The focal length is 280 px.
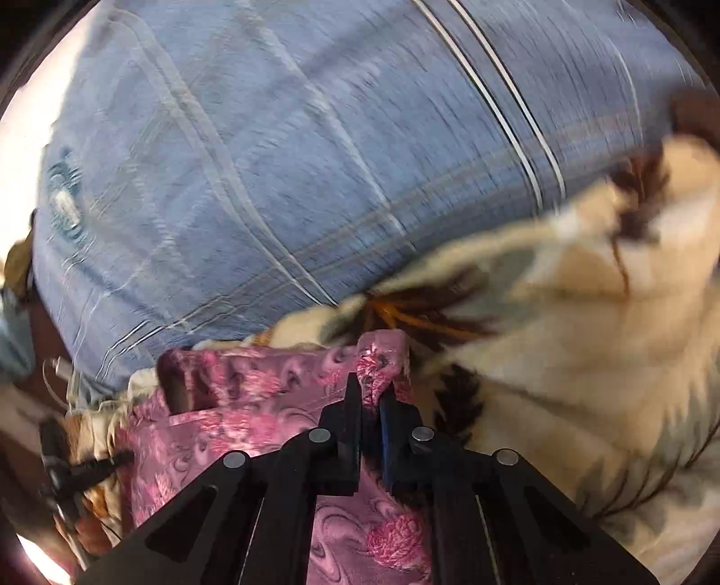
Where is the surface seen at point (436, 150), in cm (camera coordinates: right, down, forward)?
(3.8, -7.9, 12.1)

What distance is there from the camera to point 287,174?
5.57 inches

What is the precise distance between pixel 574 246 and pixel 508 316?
0.168 ft

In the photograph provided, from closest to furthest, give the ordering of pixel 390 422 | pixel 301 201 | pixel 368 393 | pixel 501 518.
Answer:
pixel 501 518, pixel 390 422, pixel 368 393, pixel 301 201

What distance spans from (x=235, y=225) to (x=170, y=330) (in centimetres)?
15.8

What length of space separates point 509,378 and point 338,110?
0.506 ft

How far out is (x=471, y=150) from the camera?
0.382 feet

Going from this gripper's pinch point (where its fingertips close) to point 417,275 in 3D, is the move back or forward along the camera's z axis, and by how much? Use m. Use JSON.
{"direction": "forward", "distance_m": 0.027}

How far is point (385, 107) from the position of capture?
11.2cm

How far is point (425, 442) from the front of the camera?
7.1cm

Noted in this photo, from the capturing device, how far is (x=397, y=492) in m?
0.063

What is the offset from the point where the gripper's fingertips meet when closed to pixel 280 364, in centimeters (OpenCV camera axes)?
(-5.5, 0.2, 4.5)

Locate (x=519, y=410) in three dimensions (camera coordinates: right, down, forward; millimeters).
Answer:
(66, 44, 96)

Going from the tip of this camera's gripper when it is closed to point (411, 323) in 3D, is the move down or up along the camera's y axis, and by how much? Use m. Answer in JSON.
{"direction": "up", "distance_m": 0.027}

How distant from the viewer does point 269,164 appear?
13.9 cm

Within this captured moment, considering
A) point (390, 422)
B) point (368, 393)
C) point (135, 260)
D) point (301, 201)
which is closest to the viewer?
point (390, 422)

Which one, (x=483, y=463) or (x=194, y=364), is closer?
(x=483, y=463)

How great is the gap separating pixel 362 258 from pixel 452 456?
12.3cm

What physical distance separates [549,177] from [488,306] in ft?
0.264

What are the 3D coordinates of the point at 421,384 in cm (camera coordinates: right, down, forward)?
(2.9, 3.8, 12.9)

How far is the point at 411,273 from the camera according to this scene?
6.24 inches

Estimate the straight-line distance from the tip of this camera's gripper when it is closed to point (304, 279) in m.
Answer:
0.084

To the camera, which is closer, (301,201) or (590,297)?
(590,297)

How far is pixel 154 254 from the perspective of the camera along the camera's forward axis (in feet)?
0.616

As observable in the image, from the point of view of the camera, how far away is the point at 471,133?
0.365ft

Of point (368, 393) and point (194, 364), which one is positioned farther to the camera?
point (194, 364)

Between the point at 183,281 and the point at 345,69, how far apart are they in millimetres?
200
